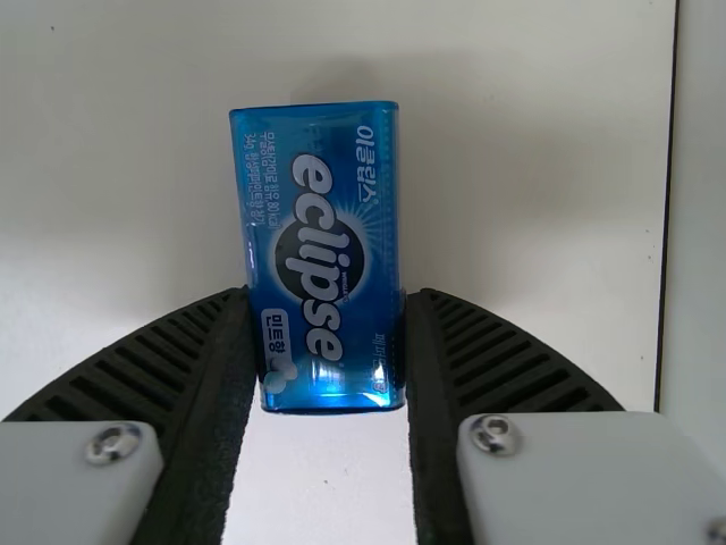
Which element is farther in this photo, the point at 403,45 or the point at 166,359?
the point at 403,45

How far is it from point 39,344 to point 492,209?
0.470 feet

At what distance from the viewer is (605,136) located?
0.136 metres

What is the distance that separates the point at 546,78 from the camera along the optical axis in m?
0.132

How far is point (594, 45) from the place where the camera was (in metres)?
0.132

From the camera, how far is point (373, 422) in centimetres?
14.5

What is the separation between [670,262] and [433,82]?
0.311 ft

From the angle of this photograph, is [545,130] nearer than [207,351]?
No

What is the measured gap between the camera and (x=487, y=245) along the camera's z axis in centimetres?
13.8

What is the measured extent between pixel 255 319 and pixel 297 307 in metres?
0.011

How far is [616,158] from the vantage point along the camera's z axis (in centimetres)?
13.7

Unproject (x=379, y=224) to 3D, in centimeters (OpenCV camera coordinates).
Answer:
(0.3, -1.1, 10.0)

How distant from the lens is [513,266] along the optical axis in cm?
13.9

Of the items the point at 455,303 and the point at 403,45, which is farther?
the point at 403,45

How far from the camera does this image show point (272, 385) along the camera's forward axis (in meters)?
0.109

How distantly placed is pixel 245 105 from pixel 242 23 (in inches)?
0.88

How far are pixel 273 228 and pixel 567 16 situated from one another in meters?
0.108

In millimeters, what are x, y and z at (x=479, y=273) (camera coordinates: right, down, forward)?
(36, 0, 138)

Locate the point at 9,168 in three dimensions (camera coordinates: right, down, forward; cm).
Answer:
(-10.1, -2.9, 12.6)

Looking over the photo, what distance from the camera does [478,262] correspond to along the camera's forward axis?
13.8 centimetres

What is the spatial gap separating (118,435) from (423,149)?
0.106m
